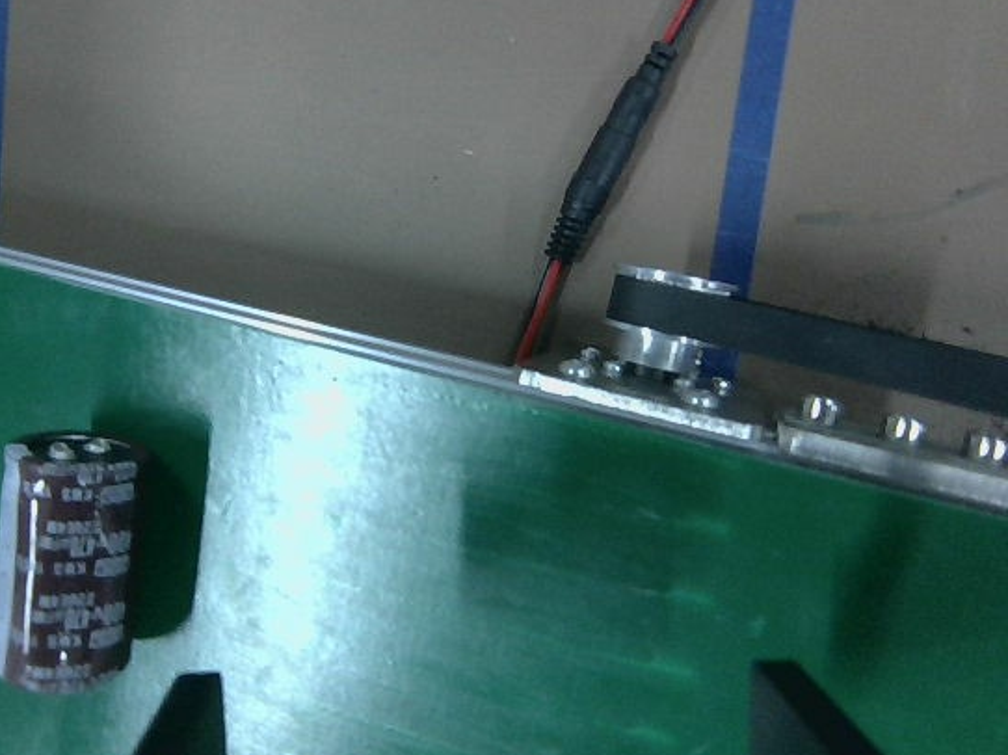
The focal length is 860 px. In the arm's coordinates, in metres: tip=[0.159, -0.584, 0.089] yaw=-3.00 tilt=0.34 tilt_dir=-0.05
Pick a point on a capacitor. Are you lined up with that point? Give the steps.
Capacitor: at (71, 482)
Spot straight below the gripper: (507, 645)
Gap right in the image ≈ -0.088 m
Gap up in the image ≈ 0.035 m
Image right, in the arm's axes = (cos(yaw), sin(yaw)) = (cos(-3.00), sin(-3.00)) = (-0.990, -0.141)
Image up, in the arm's axes = (-sin(yaw), cos(yaw)) = (0.141, -0.990)
Move = gap right × image right + gap up × image up = -0.088 × (-0.990, -0.141) + 0.035 × (0.141, -0.990) = (0.092, -0.022) m
New position = tip + move = (0.159, -0.584) + (0.092, -0.022) = (0.251, -0.606) m
Length of the move = √(0.092² + (-0.022)²) = 0.095 m
Lined up (within 0.02 m)? 0.095 ≥ 0.02, so no
